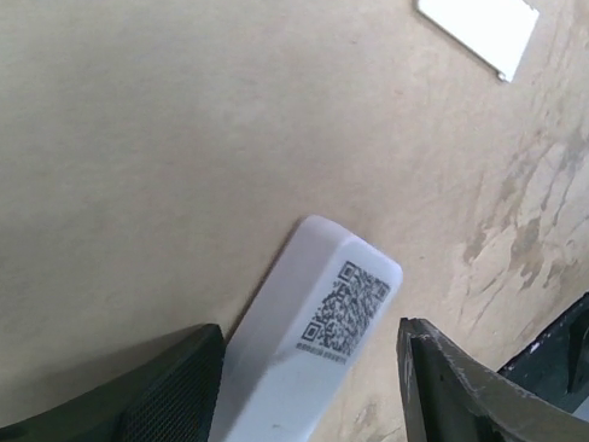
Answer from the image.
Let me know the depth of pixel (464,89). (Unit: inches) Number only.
7.1
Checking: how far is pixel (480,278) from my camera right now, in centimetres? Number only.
23.7
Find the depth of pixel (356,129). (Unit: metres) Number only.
0.156
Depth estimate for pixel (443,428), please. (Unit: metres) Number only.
0.101
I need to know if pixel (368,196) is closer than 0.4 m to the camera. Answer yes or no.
yes
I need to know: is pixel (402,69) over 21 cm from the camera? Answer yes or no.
no
